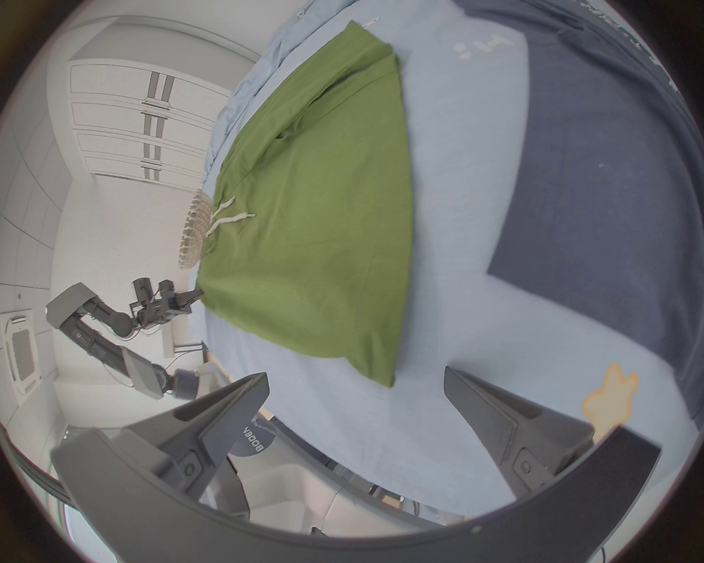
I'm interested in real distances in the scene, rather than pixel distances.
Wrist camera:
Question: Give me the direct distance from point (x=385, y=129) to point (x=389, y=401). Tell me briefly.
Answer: About 7.2 inches, straight-line.

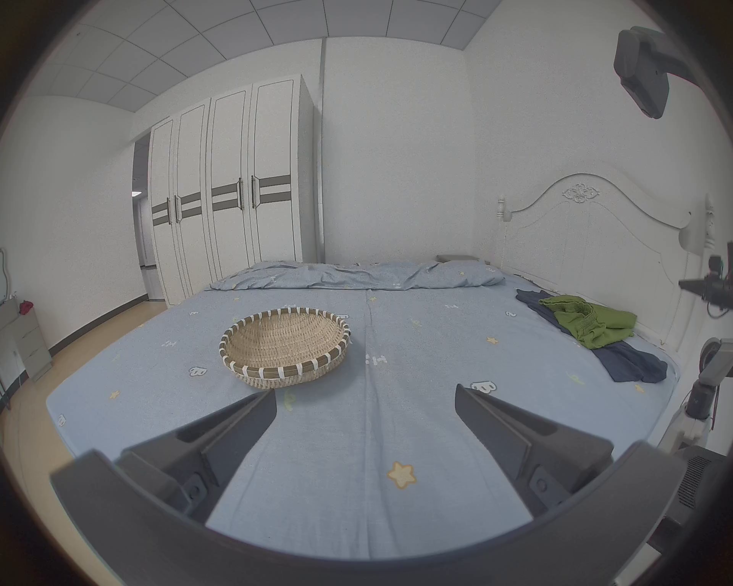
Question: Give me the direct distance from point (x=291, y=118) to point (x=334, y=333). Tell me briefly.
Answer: About 60.3 inches, straight-line.

